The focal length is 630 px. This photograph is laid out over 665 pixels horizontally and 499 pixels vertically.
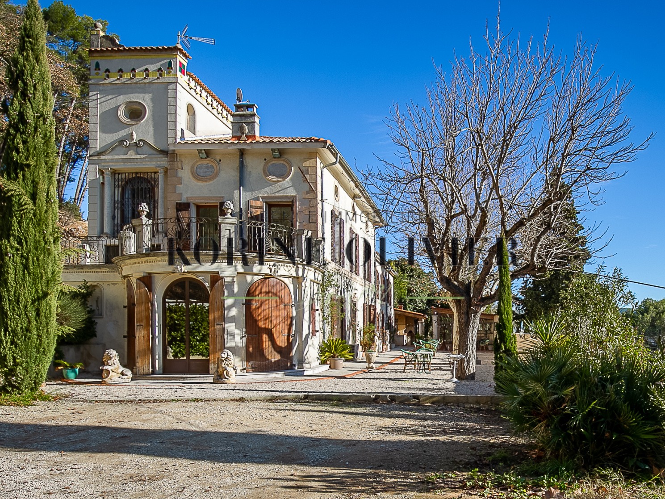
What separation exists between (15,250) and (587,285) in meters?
11.0

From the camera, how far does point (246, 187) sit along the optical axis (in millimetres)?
19034

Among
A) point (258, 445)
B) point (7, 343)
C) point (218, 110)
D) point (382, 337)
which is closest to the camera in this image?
point (258, 445)

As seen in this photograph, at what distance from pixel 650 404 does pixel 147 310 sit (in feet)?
43.2

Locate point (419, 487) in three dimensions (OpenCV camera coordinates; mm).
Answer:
(760, 2075, 5449)

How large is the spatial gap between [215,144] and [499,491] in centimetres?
1520

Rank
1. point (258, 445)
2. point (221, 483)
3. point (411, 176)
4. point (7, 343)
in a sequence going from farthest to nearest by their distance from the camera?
point (411, 176) → point (7, 343) → point (258, 445) → point (221, 483)

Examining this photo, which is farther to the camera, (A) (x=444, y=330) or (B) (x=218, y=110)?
(A) (x=444, y=330)

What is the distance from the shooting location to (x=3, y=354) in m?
11.5

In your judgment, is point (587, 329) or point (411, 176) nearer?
point (587, 329)

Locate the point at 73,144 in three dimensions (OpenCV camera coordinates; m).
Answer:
(-13.54, -5.49, 33.36)

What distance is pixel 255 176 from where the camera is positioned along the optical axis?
19.1 m

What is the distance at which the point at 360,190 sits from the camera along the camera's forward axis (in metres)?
24.7

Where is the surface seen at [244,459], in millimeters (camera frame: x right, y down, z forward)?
(-934, 2219, 6644)

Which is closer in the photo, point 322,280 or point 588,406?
point 588,406

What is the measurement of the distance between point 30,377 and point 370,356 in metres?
10.2

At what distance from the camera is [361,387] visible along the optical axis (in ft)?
44.9

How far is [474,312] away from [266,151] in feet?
25.4

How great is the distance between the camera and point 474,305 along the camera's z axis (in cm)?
1643

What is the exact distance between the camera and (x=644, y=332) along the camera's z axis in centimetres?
917

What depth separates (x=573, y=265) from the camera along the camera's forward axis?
16.6m

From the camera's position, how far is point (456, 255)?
1639 cm

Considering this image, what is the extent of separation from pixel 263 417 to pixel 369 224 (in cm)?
2119
